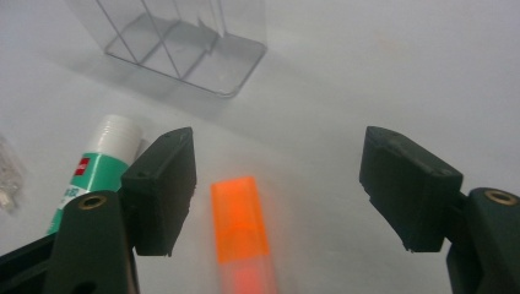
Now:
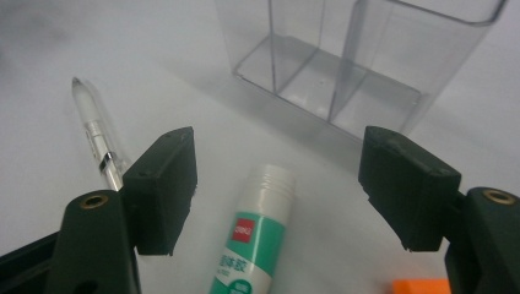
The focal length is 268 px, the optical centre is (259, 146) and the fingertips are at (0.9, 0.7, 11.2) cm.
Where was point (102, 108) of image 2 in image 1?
out of view
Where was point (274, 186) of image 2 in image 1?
[114, 131]
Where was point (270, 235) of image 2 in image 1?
[108, 168]
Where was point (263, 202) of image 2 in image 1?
[101, 143]
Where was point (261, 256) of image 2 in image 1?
[97, 184]
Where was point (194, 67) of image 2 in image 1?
[70, 53]
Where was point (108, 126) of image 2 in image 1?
out of view
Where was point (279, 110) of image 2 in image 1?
[141, 77]
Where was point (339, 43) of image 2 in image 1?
[196, 15]
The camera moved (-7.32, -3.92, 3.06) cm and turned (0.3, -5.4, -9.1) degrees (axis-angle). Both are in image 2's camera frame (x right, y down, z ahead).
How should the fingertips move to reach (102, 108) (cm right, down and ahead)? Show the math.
In image 1: out of view, so can't triangulate
Estimated depth: about 19.2 cm
Right of the camera: about -11.4 cm
Down from the camera: about -2.8 cm
Offset = (right, down, depth) - fingertips = (-11.4, -2.8, 19.2) - (0.9, 0.7, 11.2) = (-12.3, -3.5, 8.0) cm
Would the fingertips close on that exact spot? no
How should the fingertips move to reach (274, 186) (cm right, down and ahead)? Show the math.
In image 1: (114, 131)
Lens distortion: small
Corrected for the turn = (114, 131) rotated by (-0.3, 5.4, 9.1) degrees = (149, 113)
Parallax in x = 149 - 274 = -125 px
Pixels from centre = 149 - 259 = -110 px
Depth = (focal length * move right - pixels from centre * move ahead) / parallax = (268 * (-7.32) - (-110) * 3.06) / (-125) = (-1961.76 - (-336.6)) / (-125) = -1625.16 / (-125) = 13.0 cm
Right of the camera = (x - centre x) * depth / focal length = (274 - 259) * 13.0 / 268 = 0.7 cm
Down from the camera = (y - centre y) * depth / focal length = (186 - 146) * 13.0 / 268 = 1.9 cm
Offset = (right, down, depth) - fingertips = (0.7, 1.9, 13.0) - (0.9, 0.7, 11.2) = (-0.2, 1.2, 1.8) cm
Would the fingertips close on that exact spot? maybe
